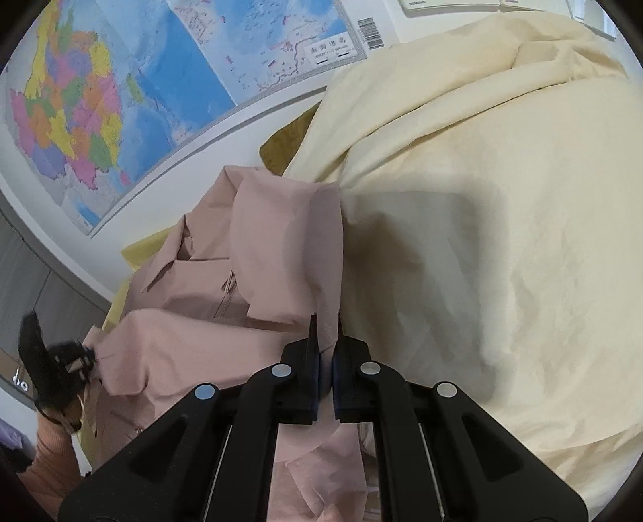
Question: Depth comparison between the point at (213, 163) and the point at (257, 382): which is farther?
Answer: The point at (213, 163)

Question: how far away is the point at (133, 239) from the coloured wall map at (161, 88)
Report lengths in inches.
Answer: Approx. 16.6 inches

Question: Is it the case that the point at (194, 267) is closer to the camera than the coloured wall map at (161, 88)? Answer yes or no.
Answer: No

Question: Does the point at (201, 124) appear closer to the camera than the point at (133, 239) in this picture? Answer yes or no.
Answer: Yes

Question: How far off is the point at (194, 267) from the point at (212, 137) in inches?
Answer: Approx. 6.4 inches

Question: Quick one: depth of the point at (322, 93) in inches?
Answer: Approx. 6.9 inches

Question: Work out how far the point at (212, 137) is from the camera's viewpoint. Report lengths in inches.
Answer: Approx. 8.8 inches

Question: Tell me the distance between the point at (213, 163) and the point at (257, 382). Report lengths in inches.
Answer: Approx. 10.3 inches

